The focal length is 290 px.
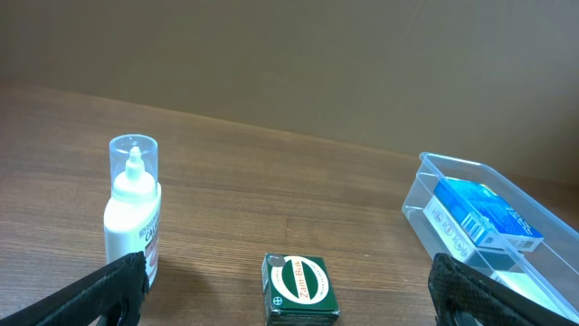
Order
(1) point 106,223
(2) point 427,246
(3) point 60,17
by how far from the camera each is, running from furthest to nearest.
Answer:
(3) point 60,17
(2) point 427,246
(1) point 106,223

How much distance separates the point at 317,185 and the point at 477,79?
1.383ft

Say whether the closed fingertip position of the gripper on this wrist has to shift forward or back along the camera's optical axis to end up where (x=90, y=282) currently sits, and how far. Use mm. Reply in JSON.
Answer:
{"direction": "back", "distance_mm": 24}

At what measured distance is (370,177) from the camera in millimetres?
542

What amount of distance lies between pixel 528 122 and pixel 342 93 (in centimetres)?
45.0

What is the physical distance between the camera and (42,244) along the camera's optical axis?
268 mm

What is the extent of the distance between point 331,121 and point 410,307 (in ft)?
1.311

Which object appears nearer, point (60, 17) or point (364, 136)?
point (60, 17)

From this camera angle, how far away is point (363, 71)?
1.888ft

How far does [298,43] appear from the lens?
21.22 inches

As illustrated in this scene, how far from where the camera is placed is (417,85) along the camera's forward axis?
59.9cm

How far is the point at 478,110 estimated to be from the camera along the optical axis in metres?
0.640

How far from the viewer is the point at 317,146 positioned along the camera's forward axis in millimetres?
603

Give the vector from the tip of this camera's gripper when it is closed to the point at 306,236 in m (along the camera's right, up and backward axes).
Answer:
(0.020, -0.057, -0.270)

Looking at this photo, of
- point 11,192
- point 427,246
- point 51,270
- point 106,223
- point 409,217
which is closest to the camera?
point 106,223

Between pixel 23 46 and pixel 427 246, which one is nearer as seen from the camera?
pixel 427 246

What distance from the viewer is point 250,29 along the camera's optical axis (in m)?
0.521

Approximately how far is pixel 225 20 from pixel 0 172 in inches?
15.09

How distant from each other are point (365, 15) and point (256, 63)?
0.215 metres

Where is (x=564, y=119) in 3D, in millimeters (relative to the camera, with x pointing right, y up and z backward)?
(629, 103, -669)

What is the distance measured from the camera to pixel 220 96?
1.899 feet

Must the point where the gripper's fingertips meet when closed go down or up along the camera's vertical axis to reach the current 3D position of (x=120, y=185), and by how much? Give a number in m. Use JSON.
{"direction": "up", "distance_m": 0.020}

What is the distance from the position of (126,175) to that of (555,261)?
18.27 inches

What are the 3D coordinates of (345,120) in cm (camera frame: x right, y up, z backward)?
(11.6, 9.2, -62.7)

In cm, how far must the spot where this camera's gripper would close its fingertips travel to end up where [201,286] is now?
21.1

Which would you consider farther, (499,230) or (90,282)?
(499,230)

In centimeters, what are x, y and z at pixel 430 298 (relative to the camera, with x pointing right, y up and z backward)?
(15.7, -15.1, -32.8)
